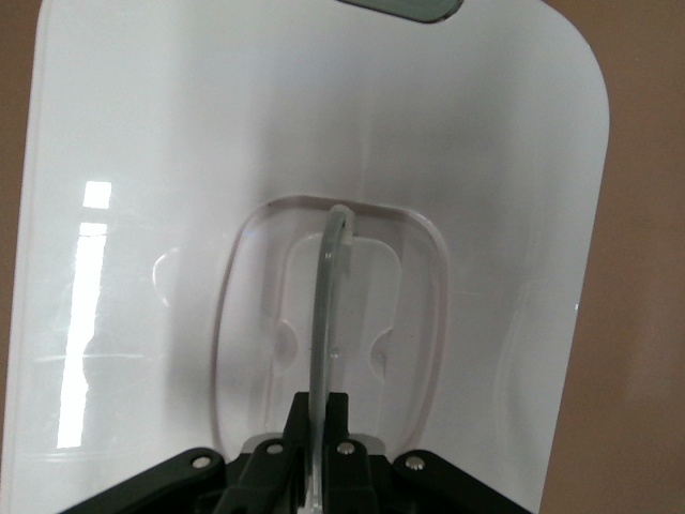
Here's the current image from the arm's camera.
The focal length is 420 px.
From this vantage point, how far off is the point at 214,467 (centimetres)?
10.8

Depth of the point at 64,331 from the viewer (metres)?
0.174

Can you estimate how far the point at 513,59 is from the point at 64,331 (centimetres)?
24.3

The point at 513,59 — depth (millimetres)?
205

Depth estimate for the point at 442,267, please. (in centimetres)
21.1

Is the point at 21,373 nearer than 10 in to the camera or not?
Yes.

